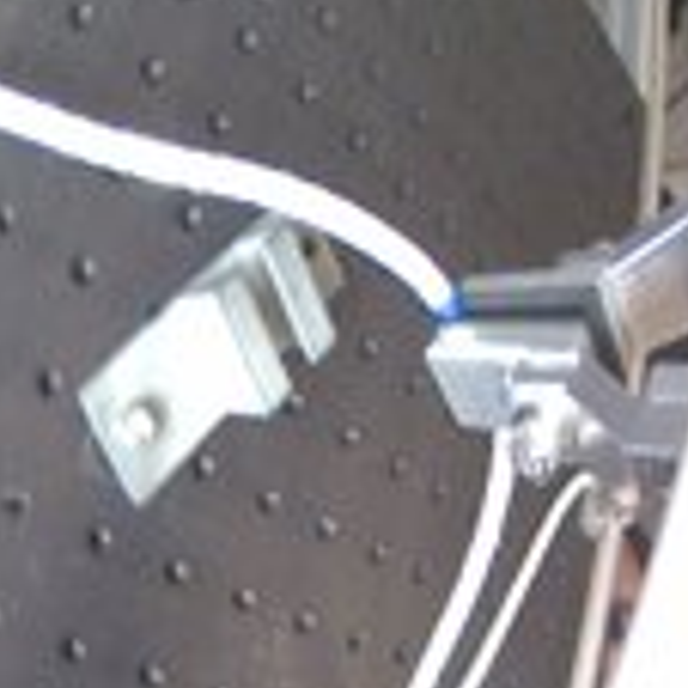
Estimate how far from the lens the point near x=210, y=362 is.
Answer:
7.2 inches.
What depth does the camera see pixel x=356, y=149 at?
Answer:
9.1 inches.
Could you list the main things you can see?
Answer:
Metal bracket, white cables, metal gripper, dark perforated board
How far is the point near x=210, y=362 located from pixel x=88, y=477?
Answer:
1.7 inches.
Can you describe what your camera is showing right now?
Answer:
A silvery metal bracket is on a dark board full of holes, with a thick white cable curving above it to a blue-tipped end at a metal gripper on the right.
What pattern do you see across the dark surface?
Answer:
A regular grid of small holes
